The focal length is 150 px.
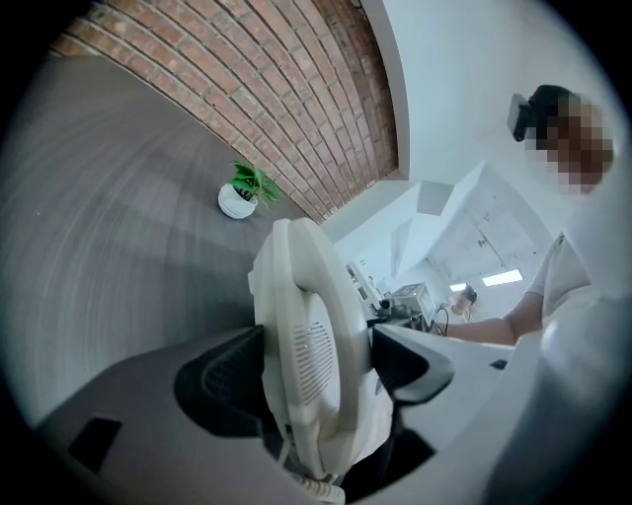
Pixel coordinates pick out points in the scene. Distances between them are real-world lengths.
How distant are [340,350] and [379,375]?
0.128 ft

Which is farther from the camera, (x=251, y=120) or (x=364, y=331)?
(x=251, y=120)

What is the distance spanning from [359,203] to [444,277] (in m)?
5.576

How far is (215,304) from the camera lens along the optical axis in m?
0.126

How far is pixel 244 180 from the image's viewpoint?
185 mm

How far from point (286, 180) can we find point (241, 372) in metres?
0.727

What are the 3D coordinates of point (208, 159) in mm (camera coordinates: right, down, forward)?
(-238, -210, 255)

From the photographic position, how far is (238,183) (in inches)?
7.03

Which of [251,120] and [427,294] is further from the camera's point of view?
[251,120]

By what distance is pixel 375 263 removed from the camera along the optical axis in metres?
2.639

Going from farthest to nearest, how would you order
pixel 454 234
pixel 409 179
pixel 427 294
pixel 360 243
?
pixel 454 234, pixel 360 243, pixel 409 179, pixel 427 294

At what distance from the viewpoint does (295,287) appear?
0.106 metres

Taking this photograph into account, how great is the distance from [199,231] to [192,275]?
65 mm

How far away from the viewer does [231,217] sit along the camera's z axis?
0.225 m

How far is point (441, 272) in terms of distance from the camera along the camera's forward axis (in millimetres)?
4377

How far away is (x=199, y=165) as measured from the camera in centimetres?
21.8

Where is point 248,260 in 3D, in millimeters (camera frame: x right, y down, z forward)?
(-99, 10, 207)

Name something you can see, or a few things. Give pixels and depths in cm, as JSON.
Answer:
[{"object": "handset", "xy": [342, 325], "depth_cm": 8.9}]
